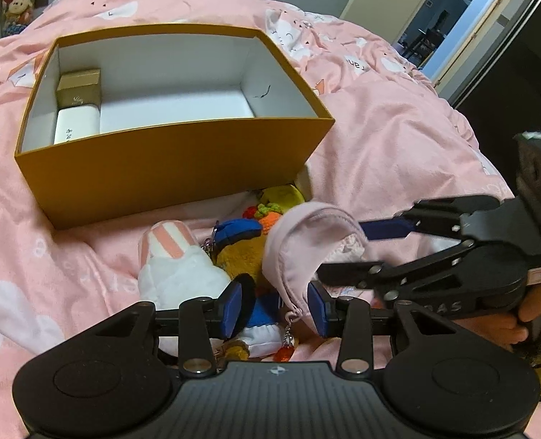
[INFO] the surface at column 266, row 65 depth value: 34cm
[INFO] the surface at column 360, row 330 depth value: 8cm
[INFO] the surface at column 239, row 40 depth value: 34cm
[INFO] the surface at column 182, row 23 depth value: 28cm
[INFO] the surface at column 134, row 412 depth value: 4cm
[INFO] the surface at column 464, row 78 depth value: 150cm
